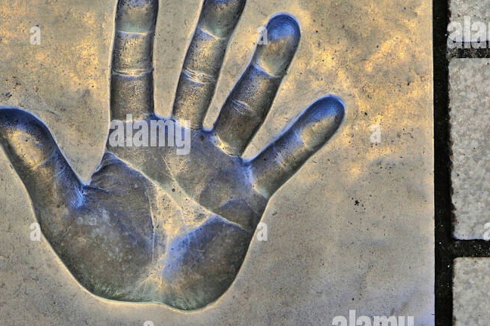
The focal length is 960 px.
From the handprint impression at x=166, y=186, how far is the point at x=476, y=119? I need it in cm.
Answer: They're about 16.9 cm apart.
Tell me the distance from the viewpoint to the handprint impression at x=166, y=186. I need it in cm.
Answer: The camera is 50.3 cm from the handprint impression at x=166, y=186.
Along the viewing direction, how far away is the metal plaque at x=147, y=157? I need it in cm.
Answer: It's about 50.4 cm away.
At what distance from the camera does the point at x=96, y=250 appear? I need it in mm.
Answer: 503 mm from the camera.
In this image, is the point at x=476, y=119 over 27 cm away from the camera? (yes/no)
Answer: Yes
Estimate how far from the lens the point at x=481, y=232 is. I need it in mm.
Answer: Depth: 511 mm.
